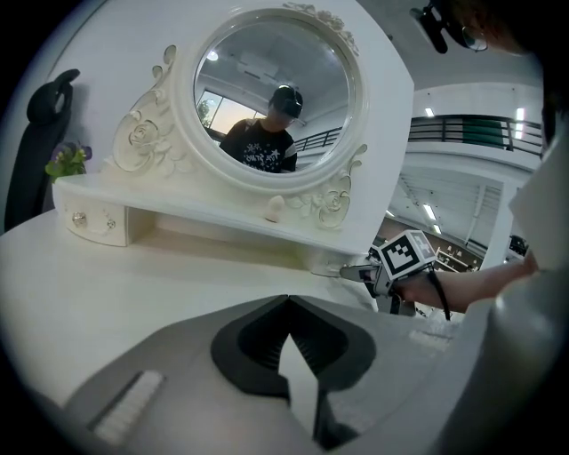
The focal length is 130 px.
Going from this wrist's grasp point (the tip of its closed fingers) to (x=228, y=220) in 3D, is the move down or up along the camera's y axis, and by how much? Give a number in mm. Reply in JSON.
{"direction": "up", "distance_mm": 65}

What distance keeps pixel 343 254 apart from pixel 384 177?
0.46 meters

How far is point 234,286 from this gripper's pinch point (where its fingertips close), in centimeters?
12.9

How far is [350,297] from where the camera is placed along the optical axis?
0.28 metres

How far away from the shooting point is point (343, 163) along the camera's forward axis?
0.35 metres

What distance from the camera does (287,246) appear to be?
37.3cm

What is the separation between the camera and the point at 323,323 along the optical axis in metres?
0.07

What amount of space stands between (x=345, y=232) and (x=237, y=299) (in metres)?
0.46

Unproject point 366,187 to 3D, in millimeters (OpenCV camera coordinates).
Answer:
(326, -162, 479)

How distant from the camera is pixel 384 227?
3802 mm

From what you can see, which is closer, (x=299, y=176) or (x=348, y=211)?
(x=299, y=176)

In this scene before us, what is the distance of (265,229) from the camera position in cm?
24.5

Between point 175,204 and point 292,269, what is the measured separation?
26.7 cm

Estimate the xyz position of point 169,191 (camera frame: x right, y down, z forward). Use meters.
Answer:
(-0.245, -0.078, 0.226)

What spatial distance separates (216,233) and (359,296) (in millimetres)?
383

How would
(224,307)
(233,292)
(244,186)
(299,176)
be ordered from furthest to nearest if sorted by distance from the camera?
(299,176)
(244,186)
(233,292)
(224,307)

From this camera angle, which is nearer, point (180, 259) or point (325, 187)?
point (180, 259)

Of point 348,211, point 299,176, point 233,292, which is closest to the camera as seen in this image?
point 233,292

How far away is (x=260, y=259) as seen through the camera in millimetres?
295

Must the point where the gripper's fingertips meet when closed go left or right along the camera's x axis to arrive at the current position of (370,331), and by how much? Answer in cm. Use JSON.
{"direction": "right", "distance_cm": 3.4}

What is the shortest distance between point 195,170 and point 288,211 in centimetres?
24.0

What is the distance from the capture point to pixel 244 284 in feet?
0.68

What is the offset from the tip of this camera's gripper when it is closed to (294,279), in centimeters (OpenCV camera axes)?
(1.2, 5.6, 16.5)

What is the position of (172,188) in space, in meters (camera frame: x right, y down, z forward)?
(-0.237, -0.083, 0.228)

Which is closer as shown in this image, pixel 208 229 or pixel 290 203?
pixel 208 229

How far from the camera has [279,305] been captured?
0.09 meters

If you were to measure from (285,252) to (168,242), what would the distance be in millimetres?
285
